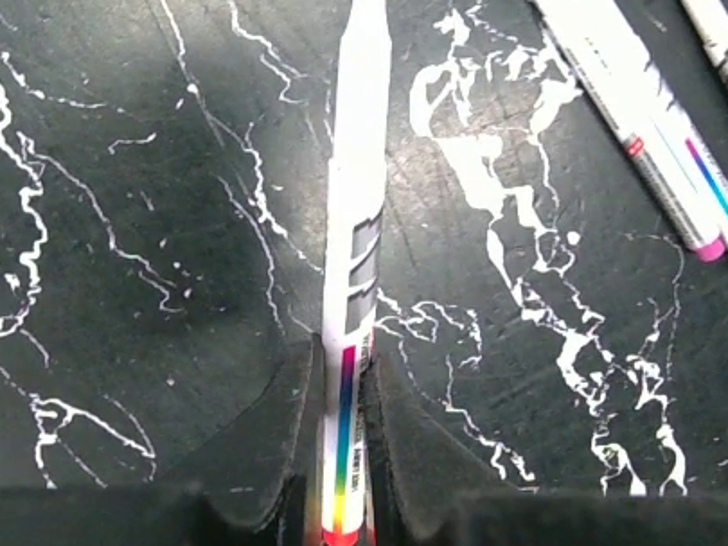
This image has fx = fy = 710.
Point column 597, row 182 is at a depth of 22.6 cm.
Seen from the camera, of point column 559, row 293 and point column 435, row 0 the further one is point column 559, row 293.
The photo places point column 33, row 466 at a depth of 21.5 cm.
